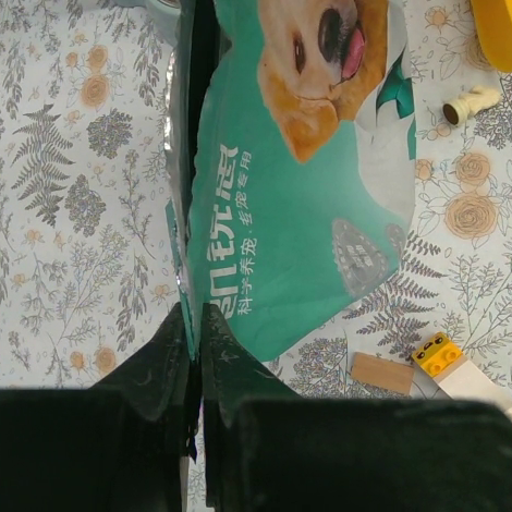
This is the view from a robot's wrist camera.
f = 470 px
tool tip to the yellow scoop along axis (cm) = 28
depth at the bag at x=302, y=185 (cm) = 20
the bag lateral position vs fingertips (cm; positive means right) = 5
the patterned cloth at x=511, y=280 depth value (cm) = 39
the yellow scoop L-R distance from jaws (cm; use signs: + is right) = 24
